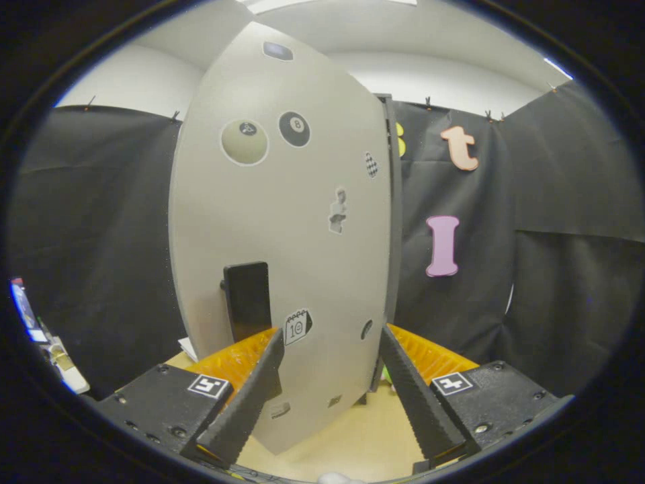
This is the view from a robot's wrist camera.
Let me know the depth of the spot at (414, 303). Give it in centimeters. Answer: 91 centimeters.
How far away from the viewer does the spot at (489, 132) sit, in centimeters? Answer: 78 centimeters.
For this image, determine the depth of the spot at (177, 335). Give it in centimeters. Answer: 94 centimeters.
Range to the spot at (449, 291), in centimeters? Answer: 87 centimeters.
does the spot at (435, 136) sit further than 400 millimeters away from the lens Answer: Yes.
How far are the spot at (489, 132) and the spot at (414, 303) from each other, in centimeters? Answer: 112 centimeters.
